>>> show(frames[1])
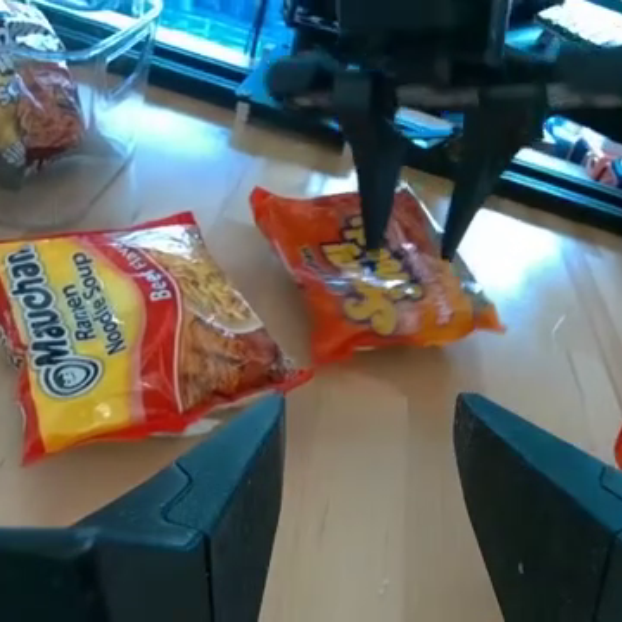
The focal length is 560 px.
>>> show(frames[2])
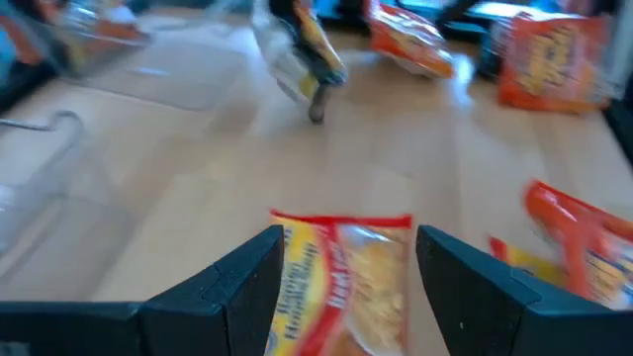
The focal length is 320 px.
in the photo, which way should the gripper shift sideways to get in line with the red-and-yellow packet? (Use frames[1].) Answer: left
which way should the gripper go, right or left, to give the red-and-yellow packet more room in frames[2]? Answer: left
